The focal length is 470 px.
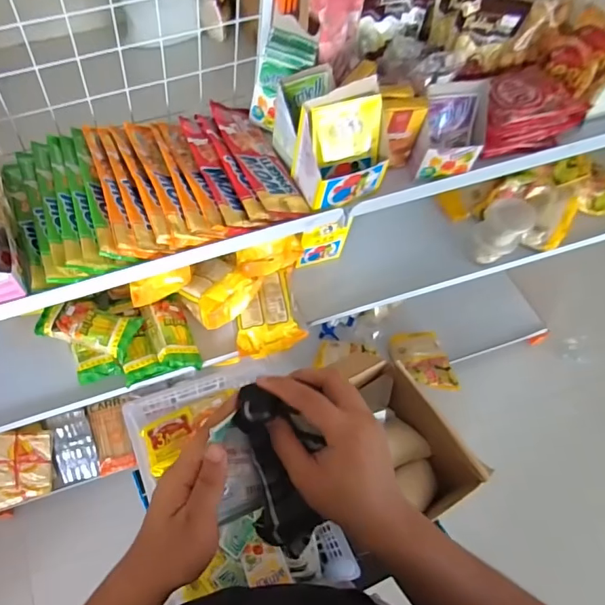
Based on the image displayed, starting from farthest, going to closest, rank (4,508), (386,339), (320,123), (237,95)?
(386,339) > (4,508) > (237,95) > (320,123)

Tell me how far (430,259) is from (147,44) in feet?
2.53

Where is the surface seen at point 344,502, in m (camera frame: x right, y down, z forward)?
(0.028, 0.145, 0.331)

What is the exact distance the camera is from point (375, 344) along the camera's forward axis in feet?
4.79

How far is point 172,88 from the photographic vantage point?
0.80 metres

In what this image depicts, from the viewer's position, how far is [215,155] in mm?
735

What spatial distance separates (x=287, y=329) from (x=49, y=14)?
24.24 inches

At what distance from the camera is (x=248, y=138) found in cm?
78.6

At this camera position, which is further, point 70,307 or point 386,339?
point 386,339

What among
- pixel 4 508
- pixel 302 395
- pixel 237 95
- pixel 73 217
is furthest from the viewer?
pixel 4 508

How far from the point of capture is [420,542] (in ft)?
1.14

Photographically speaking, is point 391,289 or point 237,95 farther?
point 391,289

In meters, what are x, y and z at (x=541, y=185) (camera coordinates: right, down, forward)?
(0.523, -0.252, 1.228)

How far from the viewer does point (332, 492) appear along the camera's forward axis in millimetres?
330

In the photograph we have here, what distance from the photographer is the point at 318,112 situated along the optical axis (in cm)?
68.2

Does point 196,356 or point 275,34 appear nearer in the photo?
point 275,34

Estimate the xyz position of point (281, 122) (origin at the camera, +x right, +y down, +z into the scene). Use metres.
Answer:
(-0.041, -0.262, 0.739)

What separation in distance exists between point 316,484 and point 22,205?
0.60 meters

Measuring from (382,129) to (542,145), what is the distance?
11.54 inches

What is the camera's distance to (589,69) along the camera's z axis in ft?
2.75

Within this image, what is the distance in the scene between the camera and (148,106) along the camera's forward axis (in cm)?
78.0

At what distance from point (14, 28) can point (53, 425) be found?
909 mm

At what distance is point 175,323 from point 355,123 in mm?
490
